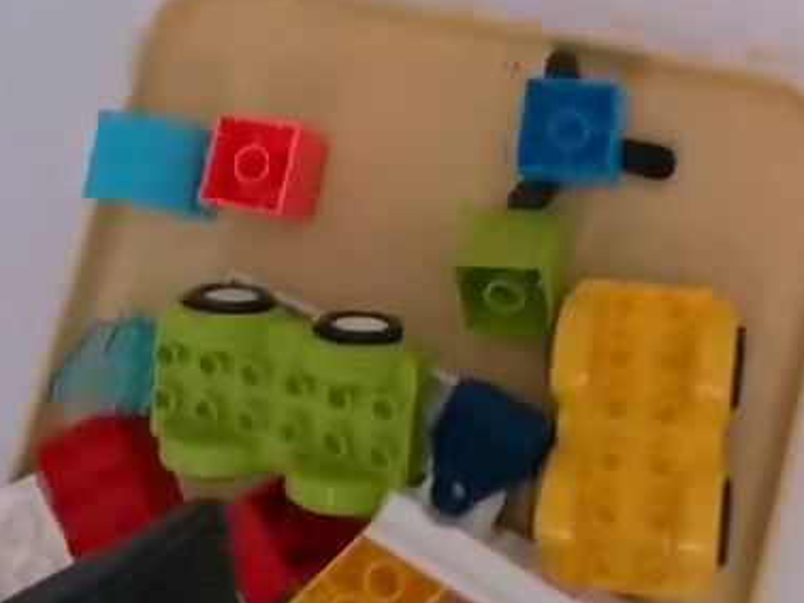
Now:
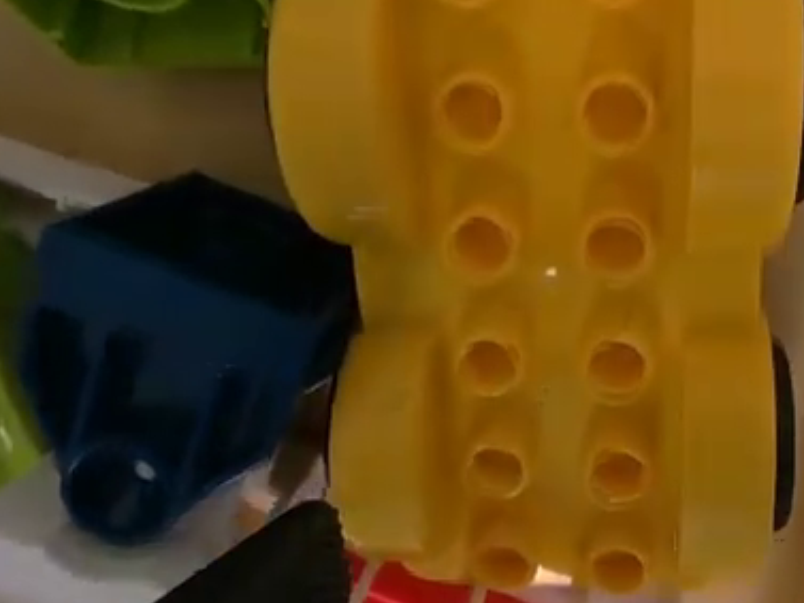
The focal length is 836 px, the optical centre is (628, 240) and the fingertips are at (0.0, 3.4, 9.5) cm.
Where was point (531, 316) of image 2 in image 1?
[629, 443]
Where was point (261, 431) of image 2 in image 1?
[509, 478]
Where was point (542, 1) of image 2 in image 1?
[647, 326]
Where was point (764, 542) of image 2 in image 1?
[708, 568]
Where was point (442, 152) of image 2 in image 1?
[603, 372]
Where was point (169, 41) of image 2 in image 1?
[505, 320]
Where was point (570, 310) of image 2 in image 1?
[645, 442]
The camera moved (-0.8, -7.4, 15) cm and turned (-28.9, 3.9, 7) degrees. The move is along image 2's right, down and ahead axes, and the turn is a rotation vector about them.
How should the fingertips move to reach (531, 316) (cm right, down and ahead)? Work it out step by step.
In image 1: (629, 443)
Lens distortion: small
Without the rotation = (629, 443) rotated by (28.9, -3.9, -7) degrees = (569, 15)
Shift in y = 15 - 316 = -301 px
Pixels from centre = 15 - 240 = -225 px
Depth = (focal length * move down - pixels from centre * move ahead) / shift = (836 * (-7.4) - (-225) * 15) / (-301) = (-6186.4 - (-3375)) / (-301) = -2811.4 / (-301) = 9.3 cm
Right of the camera = (x - centre x) * depth / focal length = (531 - 628) * 9.3 / 836 = -1.1 cm
Down from the camera = (y - centre y) * depth / focal length = (316 - 240) * 9.3 / 836 = 0.8 cm
Offset = (right, down, depth) - fingertips = (-1.1, 0.8, 9.3) - (0.0, 3.4, 9.5) = (-1.1, -2.6, -0.2) cm
Between the fingers? no
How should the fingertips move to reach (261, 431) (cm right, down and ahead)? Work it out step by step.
In image 1: (509, 478)
Lens distortion: small
Without the rotation = (509, 478) rotated by (28.9, -3.9, -7) degrees = (456, 64)
Shift in y = 64 - 431 = -367 px
Pixels from centre = 64 - 240 = -176 px
Depth = (focal length * move down - pixels from centre * move ahead) / shift = (836 * (-7.4) - (-176) * 15) / (-367) = (-6186.4 - (-2640)) / (-367) = -3546.4 / (-367) = 9.7 cm
Right of the camera = (x - centre x) * depth / focal length = (261 - 628) * 9.7 / 836 = -4.3 cm
Down from the camera = (y - centre y) * depth / focal length = (431 - 240) * 9.7 / 836 = 2.2 cm
Offset = (right, down, depth) - fingertips = (-4.3, 2.2, 9.7) - (0.0, 3.4, 9.5) = (-4.3, -1.2, 0.2) cm
Between the fingers? maybe
